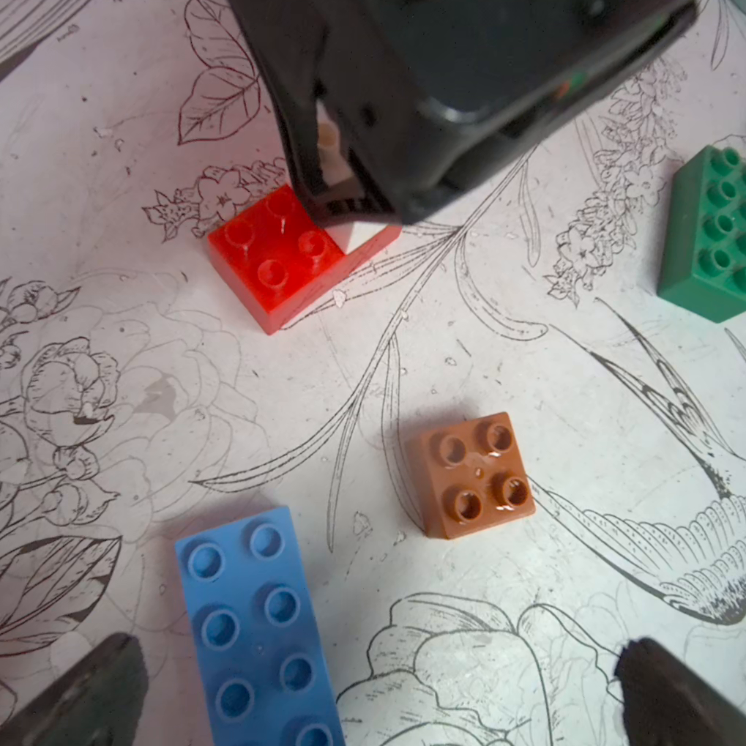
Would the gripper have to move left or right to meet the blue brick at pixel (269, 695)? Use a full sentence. For alignment with the blue brick at pixel (269, 695), the direction of travel is left.
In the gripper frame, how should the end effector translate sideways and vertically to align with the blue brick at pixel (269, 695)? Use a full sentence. To center the blue brick at pixel (269, 695) on the tool axis, the gripper moves 3.1 centimeters to the left and 4.0 centimeters down.
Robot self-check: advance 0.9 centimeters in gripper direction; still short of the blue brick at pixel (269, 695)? yes
